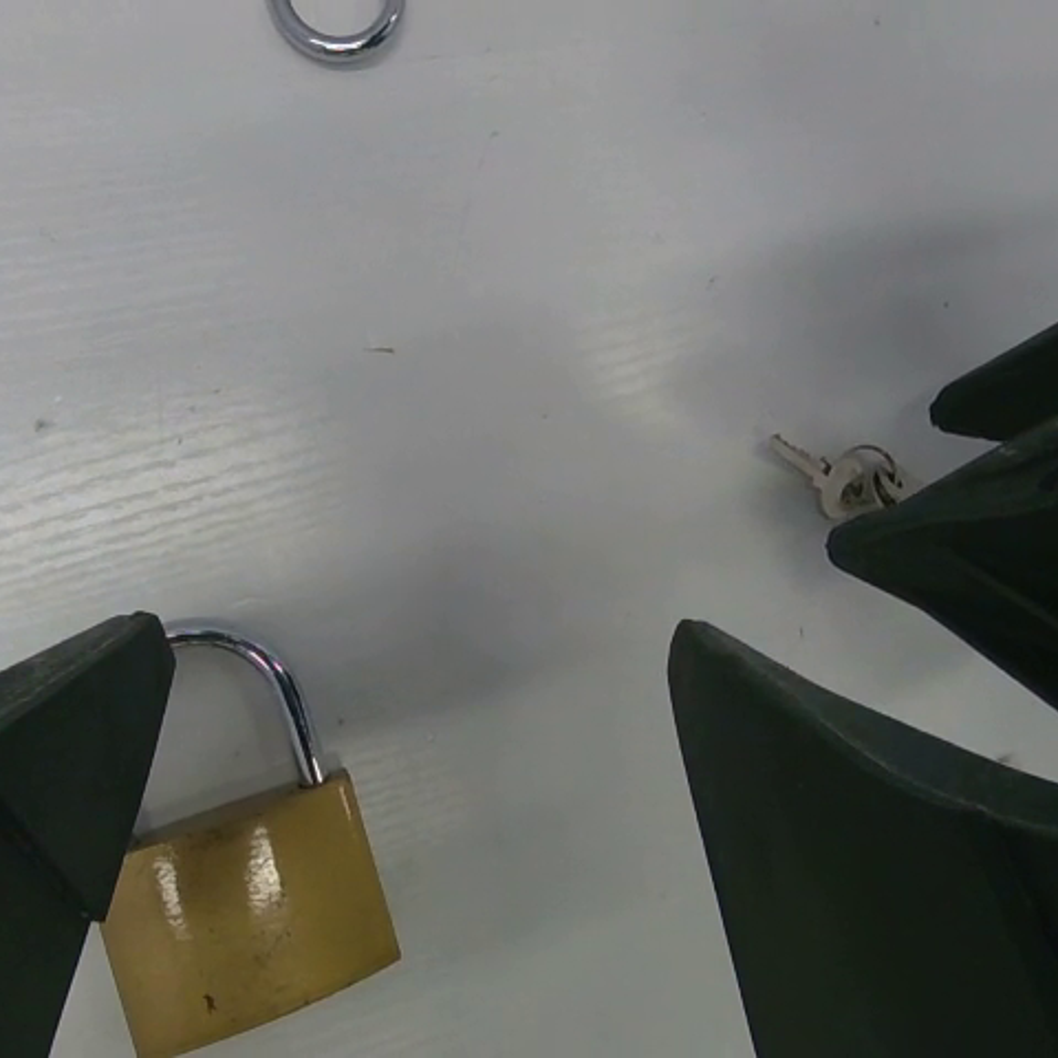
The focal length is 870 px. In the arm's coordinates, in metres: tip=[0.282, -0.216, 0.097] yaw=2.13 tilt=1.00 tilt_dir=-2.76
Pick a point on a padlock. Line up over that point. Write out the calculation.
Padlock: pixel (247, 913)
Going straight down, the gripper lands at: (341, 621)
Gap right in the picture ≈ -0.025 m
Gap up in the picture ≈ -0.072 m
Picture right, in the arm's axes = (cos(yaw), sin(yaw)) = (cos(2.13), sin(2.13)) = (-0.531, 0.848)
Picture up, in the arm's axes = (-sin(yaw), cos(yaw)) = (-0.848, -0.531)
Move = gap right * picture right + gap up * picture up = -0.025 * (-0.531, 0.848) + (-0.072) * (-0.848, -0.531) = (0.074, 0.017) m
Goal = tip + move = (0.282, -0.216) + (0.074, 0.017) = (0.356, -0.199) m
Distance to move = sqrt(0.074^2 + 0.017^2) = 0.076 m
Lined up already (within 0.02 m)? 0.076 >= 0.02, so no
